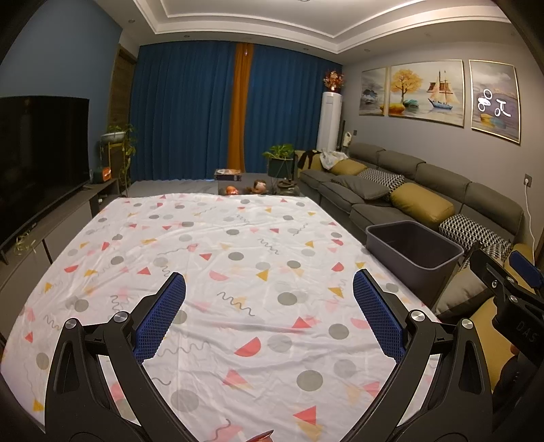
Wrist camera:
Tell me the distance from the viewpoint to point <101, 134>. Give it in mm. approximately 1669 mm
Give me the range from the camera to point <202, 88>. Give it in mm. approximately 2687 mm
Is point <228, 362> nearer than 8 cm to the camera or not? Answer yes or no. no
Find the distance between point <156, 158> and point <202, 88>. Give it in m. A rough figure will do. approximately 1.34 m
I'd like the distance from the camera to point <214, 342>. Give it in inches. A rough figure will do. approximately 9 in
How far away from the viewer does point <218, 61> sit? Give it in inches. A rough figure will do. approximately 101 in
